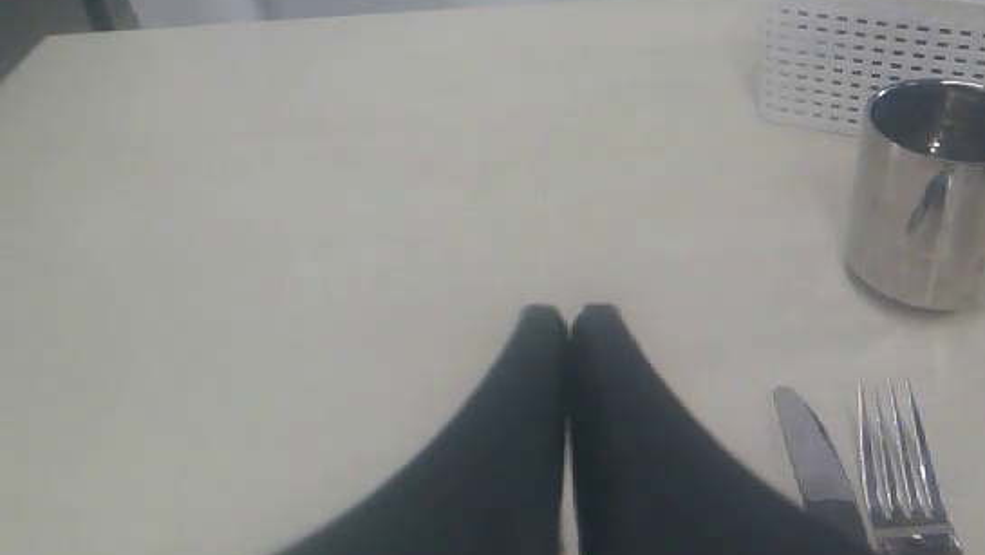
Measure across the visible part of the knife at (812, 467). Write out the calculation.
True size ~ 1.8 cm
Edge pixels: (793, 473), (840, 459)
Size in the image = sqrt((840 - 793)**2 + (473 - 459)**2) = 49 px
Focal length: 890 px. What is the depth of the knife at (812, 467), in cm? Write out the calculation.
Depth = focal length * true size / size in the image = 890 * 1.8 / 49 = 32.7 cm
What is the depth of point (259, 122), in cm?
56.1
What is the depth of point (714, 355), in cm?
37.4
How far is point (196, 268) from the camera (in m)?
0.44
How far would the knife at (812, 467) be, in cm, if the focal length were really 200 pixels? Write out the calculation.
Depth = focal length * true size / size in the image = 200 * 1.8 / 49 = 7.3 cm
